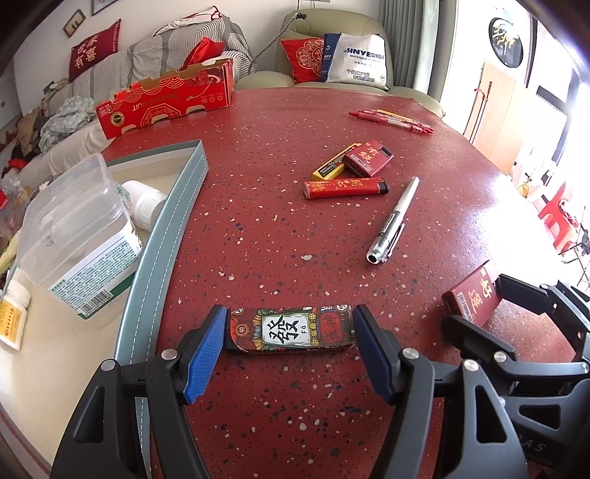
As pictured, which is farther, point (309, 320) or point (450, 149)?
point (450, 149)

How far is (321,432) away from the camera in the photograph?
3.34 inches

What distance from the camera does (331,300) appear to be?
0.131 meters

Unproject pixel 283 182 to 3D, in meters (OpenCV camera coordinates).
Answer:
(-0.005, -0.063, 0.200)

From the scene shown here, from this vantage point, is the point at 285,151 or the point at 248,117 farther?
the point at 248,117

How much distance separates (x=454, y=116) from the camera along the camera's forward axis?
1.038 meters

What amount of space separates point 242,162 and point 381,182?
0.462 ft

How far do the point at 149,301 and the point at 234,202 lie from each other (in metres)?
0.108

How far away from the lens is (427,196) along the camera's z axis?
0.195 m

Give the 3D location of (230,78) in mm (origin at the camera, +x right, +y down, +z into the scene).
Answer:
(-125, -369, 364)

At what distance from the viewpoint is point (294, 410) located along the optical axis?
93 millimetres

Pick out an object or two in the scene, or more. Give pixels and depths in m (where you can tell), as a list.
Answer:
- grey-blue tray (162, 228): 0.125 m
- small yellow-labelled bottle (13, 317)
- red carton (166, 100): 0.313 m
- slim red lighter (345, 188): 0.181 m
- red table (258, 240): 0.158 m
- clear plastic box (77, 228)

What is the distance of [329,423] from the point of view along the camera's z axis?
0.088 metres

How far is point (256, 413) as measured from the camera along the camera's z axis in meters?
0.091

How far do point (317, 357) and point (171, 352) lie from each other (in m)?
0.073

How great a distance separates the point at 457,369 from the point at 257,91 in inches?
23.23

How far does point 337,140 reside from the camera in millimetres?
258

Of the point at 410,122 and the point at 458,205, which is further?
the point at 410,122
